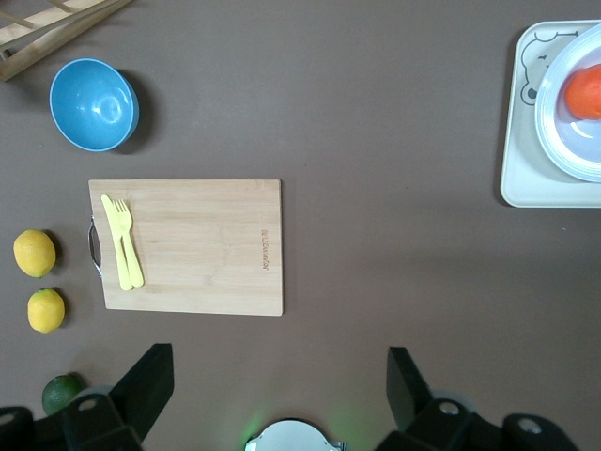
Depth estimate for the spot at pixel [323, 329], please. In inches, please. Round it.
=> 26 inches
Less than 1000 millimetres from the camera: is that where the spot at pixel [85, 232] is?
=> yes
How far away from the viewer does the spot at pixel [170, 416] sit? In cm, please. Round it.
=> 72 centimetres
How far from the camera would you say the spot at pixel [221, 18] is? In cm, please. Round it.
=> 55 centimetres
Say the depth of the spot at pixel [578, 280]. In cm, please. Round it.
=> 60 centimetres
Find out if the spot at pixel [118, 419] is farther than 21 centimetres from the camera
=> no
